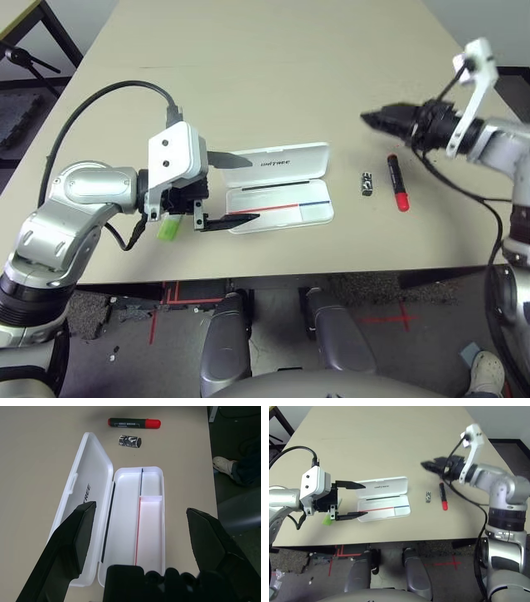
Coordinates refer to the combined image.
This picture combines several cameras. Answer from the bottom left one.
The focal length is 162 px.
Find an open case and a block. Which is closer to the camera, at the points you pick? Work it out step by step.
Open case: pixel (151, 529), depth ≈ 23.7 cm
Block: pixel (130, 441), depth ≈ 32.9 cm
Depths: 23.7 < 32.9
Closer: open case
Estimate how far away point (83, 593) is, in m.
0.209
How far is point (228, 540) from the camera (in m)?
0.079
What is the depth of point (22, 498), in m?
0.316
